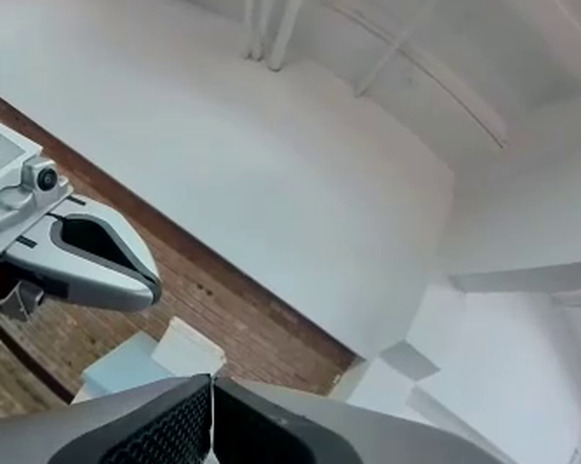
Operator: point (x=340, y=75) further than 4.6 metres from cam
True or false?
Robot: false
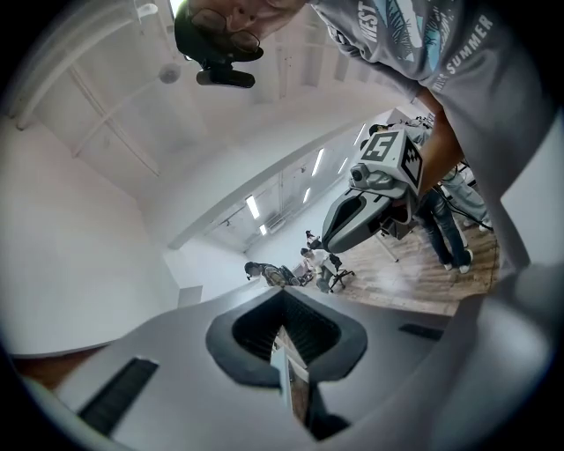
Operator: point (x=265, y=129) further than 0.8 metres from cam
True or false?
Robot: true
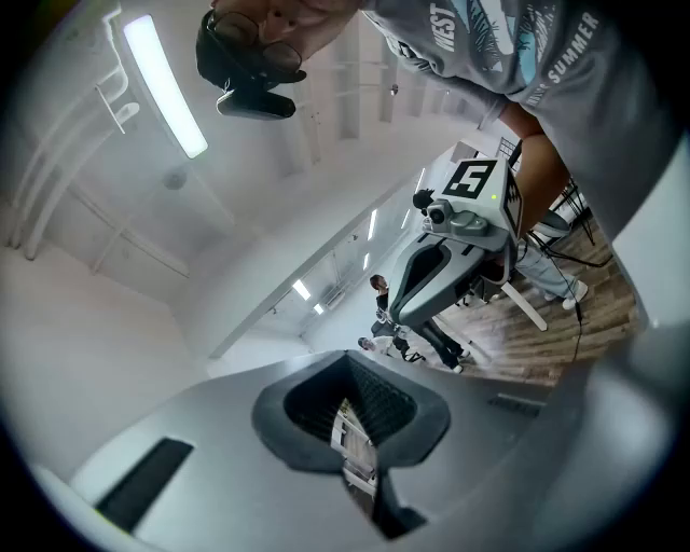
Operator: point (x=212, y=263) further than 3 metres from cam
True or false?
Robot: false
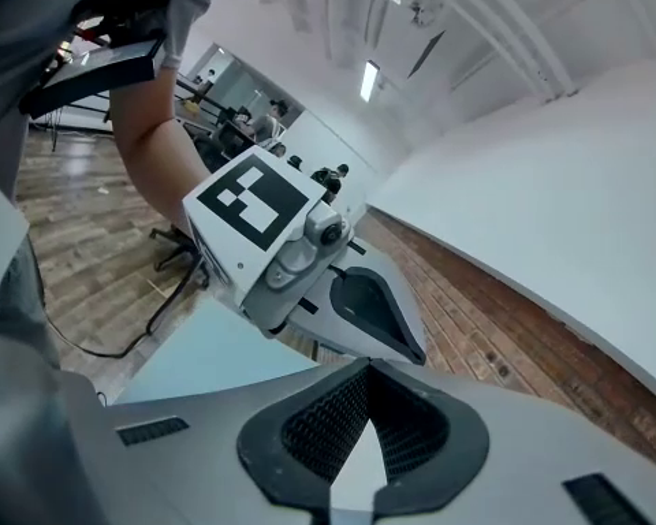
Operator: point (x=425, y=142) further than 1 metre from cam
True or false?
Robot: true
